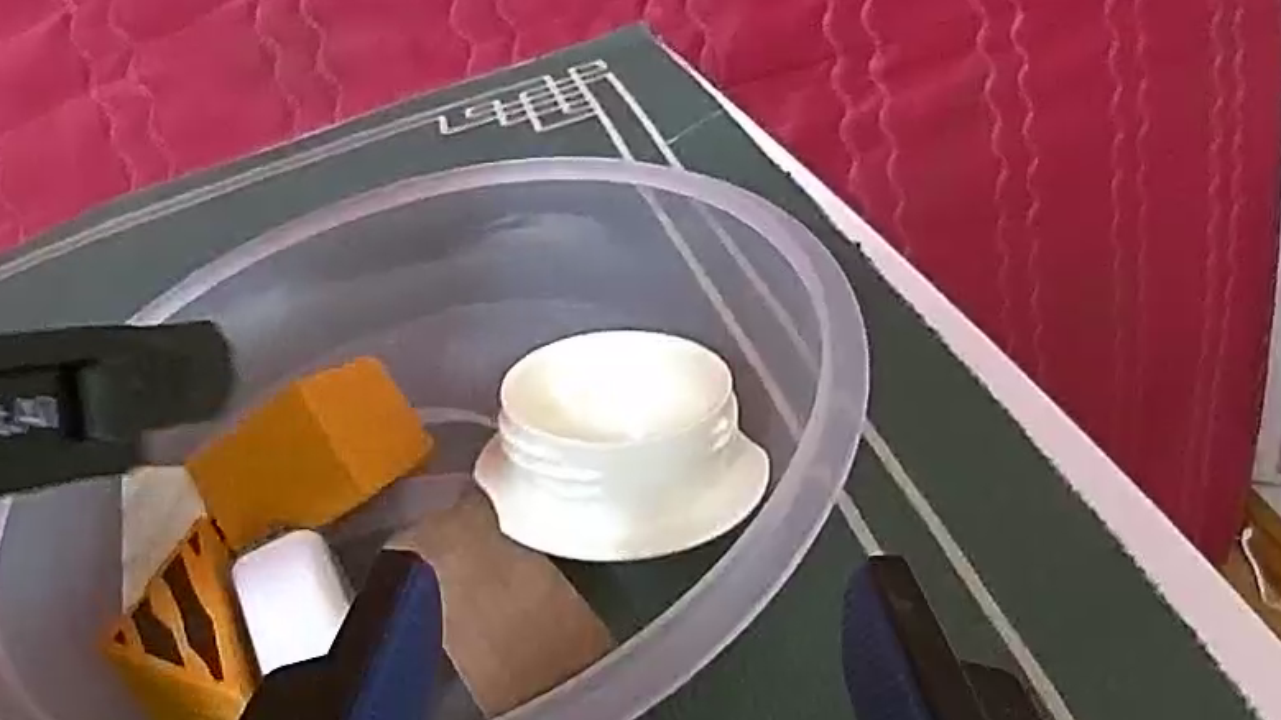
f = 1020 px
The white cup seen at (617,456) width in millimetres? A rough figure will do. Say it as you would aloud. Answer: fifty-eight millimetres
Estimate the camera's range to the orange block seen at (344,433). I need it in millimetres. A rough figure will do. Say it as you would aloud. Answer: two hundred twenty-two millimetres
